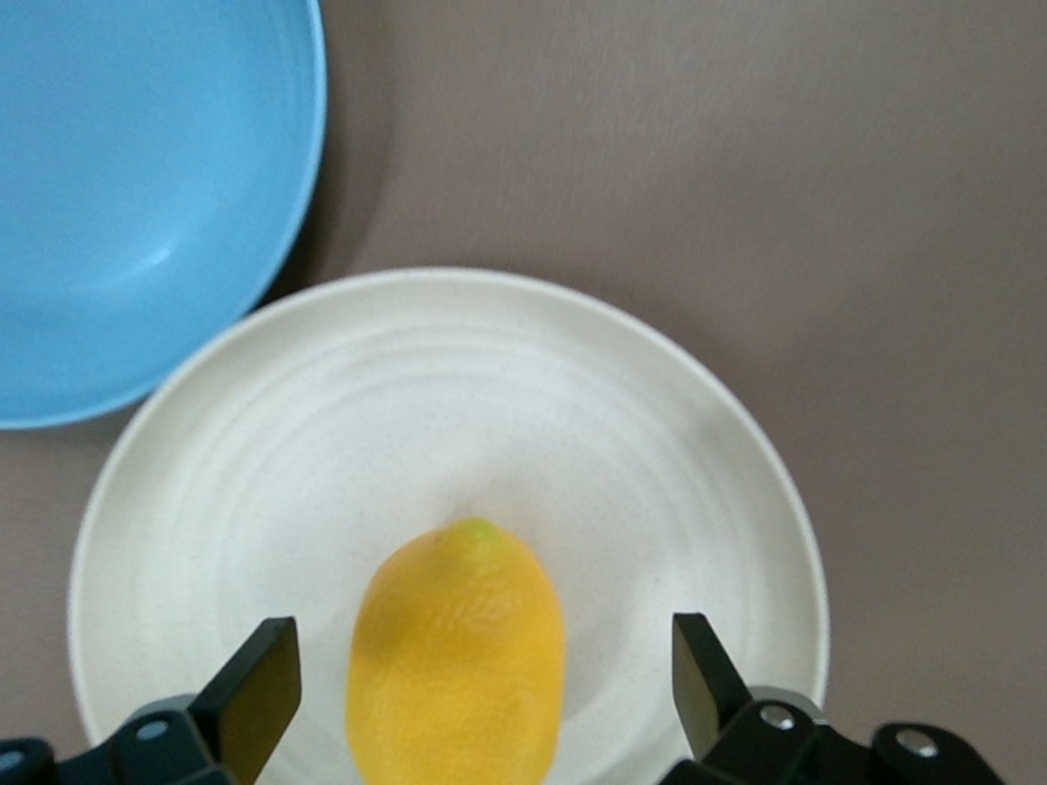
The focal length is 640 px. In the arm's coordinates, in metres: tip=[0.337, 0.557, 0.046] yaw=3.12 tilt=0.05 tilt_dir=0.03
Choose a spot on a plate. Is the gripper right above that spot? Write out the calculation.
Plate: pixel (491, 393)
Where the gripper would land: (486, 624)
Gap right in the image: about -0.001 m
Gap up in the image: about 0.056 m
Image right, in the arm's axes = (cos(yaw), sin(yaw)) = (cos(3.12), sin(3.12)) = (-1.000, 0.022)
Image up, in the arm's axes = (-sin(yaw), cos(yaw)) = (-0.022, -1.000)
Move = gap right * image right + gap up * image up = -0.001 * (-1.000, 0.022) + 0.056 * (-0.022, -1.000) = (0.000, -0.056) m
New position = tip + move = (0.337, 0.557) + (0.000, -0.056) = (0.337, 0.501) m
Distance to move = sqrt(0.000^2 + (-0.056)^2) = 0.056 m
Lined up (within 0.02 m)? 0.056 >= 0.02, so no
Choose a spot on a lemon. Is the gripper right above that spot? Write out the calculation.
Lemon: pixel (457, 653)
Where the gripper would land: (486, 624)
Gap right in the image: about -0.007 m
Gap up in the image: about -0.005 m
Image right, in the arm's axes = (cos(yaw), sin(yaw)) = (cos(3.12), sin(3.12)) = (-1.000, 0.022)
Image up, in the arm's axes = (-sin(yaw), cos(yaw)) = (-0.022, -1.000)
Move = gap right * image right + gap up * image up = -0.007 * (-1.000, 0.022) + (-0.005) * (-0.022, -1.000) = (0.007, 0.005) m
New position = tip + move = (0.337, 0.557) + (0.007, 0.005) = (0.344, 0.562) m
Distance to move = sqrt(0.007^2 + 0.005^2) = 0.009 m
Lined up (within 0.02 m)? 0.009 < 0.02, so yes
